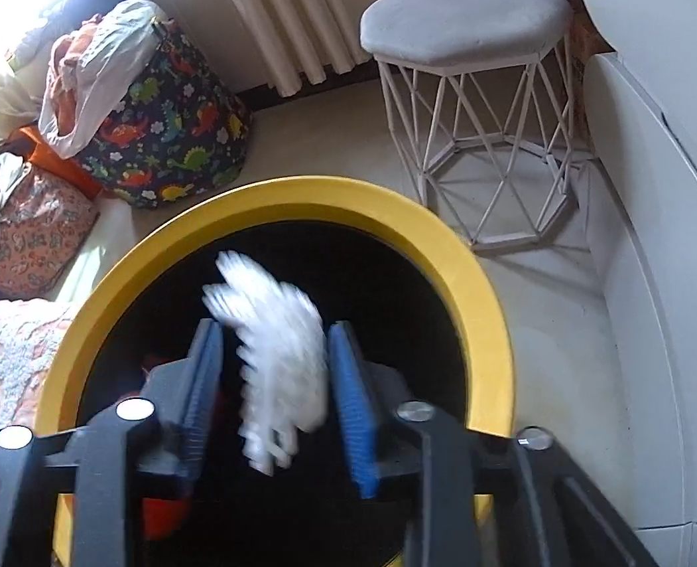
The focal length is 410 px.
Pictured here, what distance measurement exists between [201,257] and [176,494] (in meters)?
0.221

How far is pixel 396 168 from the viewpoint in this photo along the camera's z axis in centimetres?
98.6

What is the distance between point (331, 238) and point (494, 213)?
2.140 feet

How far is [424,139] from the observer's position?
0.885 metres

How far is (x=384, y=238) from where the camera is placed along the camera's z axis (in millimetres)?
221

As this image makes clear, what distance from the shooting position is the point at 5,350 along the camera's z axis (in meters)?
0.282

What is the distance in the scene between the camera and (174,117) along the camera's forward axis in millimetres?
946

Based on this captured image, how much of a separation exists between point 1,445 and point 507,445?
107 mm

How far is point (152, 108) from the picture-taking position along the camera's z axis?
2.911 feet

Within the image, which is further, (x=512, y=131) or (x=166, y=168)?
(x=166, y=168)

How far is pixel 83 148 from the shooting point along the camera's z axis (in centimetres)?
88.5

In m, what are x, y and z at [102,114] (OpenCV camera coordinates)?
(-0.616, -0.422, 0.829)

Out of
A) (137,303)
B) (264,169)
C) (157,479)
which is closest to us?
(157,479)

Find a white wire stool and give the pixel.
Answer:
[469, 76]

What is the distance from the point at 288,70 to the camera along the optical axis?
105.1cm

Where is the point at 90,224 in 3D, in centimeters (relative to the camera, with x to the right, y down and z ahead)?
(-97.5, -20.8, 131.3)

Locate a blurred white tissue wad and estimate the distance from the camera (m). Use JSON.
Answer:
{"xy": [277, 354], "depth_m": 0.121}

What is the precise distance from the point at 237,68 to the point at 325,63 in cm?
31.2
